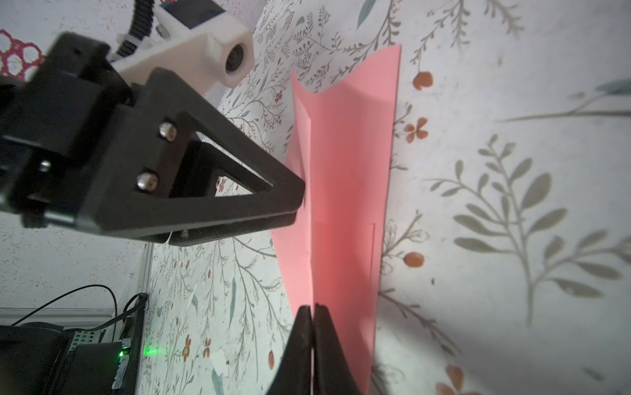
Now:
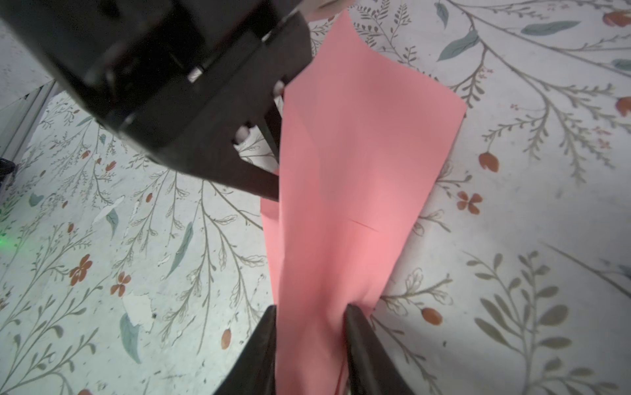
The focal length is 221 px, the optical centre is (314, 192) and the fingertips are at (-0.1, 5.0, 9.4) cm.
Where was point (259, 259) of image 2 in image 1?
[277, 282]
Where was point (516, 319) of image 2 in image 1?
[496, 218]
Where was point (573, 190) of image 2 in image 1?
[513, 45]
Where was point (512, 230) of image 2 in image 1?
[464, 129]
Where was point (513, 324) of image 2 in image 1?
[495, 225]
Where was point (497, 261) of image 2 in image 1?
[459, 169]
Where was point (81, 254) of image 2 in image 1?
[185, 336]
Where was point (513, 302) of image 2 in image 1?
[487, 202]
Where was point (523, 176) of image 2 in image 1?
[458, 70]
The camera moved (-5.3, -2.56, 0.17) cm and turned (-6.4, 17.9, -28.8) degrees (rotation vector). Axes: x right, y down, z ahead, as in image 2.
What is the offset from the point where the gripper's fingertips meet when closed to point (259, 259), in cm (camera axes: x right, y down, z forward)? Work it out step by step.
Same point in image 1: (277, 282)
Lens distortion: small
Without the rotation = (277, 282) rotated by (6.4, -17.9, 28.8) degrees = (166, 216)
Disparity in x = 166 - 259 = -93 px
Pixels from centre = 166 - 314 = -148 px
Depth = (focal length * move right - pixels from centre * move ahead) / disparity = (221 * (-5.3) - (-148) * 0.17) / (-93) = (-1171.3 - (-25.16)) / (-93) = -1146.14 / (-93) = 12.3 cm
Right of the camera: about -3.1 cm
Down from the camera: about 3.5 cm
Offset = (right, down, depth) - fingertips = (-3.1, 3.5, 12.3) - (-0.1, 5.0, 9.4) = (-3.0, -1.5, 2.9) cm
Between the fingers? no
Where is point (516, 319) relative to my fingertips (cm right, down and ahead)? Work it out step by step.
Same point in image 1: (496, 218)
Lens distortion: small
Without the rotation = (496, 218) rotated by (6.4, -17.9, 28.8) degrees = (379, 246)
Disparity in x = 379 - 516 = -137 px
Pixels from centre = 379 - 314 = 65 px
Depth = (focal length * move right - pixels from centre * move ahead) / disparity = (221 * (-5.3) - 65 * 0.17) / (-137) = (-1171.3 - 11.05) / (-137) = -1182.35 / (-137) = 8.6 cm
Right of the camera: about 7.9 cm
Down from the camera: about 4.7 cm
Offset = (right, down, depth) - fingertips = (7.9, 4.7, 8.6) - (-0.1, 5.0, 9.4) = (8.0, -0.3, -0.8) cm
Between the fingers? no
